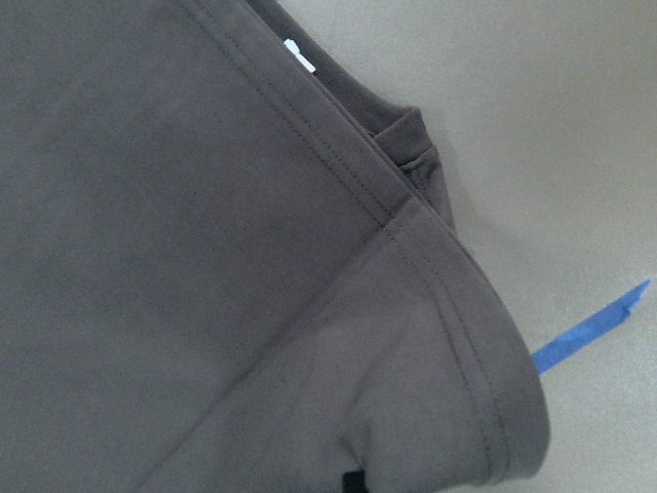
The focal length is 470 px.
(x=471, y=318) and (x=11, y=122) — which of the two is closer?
(x=471, y=318)

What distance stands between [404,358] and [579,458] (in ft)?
0.356

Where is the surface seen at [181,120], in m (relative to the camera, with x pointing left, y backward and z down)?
(0.069, -0.221, -0.058)

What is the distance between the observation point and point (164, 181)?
0.741 ft

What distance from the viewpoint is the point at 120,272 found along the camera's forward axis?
0.760ft

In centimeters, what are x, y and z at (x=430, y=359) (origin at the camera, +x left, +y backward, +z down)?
(-3.7, -17.5, 4.2)

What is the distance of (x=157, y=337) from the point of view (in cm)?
22.9

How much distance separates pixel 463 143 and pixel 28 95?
20.7 centimetres

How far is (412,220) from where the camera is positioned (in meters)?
0.202

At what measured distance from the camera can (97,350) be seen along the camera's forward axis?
23.4 centimetres

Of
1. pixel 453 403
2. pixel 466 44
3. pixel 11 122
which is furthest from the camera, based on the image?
pixel 11 122

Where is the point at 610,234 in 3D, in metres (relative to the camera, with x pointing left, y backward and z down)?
(-0.123, -0.207, -0.004)

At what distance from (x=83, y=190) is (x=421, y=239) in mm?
163

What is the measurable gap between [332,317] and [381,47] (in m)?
0.121

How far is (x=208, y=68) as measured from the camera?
0.217m

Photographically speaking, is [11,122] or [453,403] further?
[11,122]

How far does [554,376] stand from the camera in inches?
8.45

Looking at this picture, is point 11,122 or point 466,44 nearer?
point 466,44

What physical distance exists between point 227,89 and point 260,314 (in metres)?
0.104

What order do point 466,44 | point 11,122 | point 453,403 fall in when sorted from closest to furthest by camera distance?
point 453,403
point 466,44
point 11,122

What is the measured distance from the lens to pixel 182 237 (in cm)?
22.7

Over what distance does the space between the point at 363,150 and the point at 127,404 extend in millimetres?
165

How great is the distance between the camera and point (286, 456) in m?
0.187
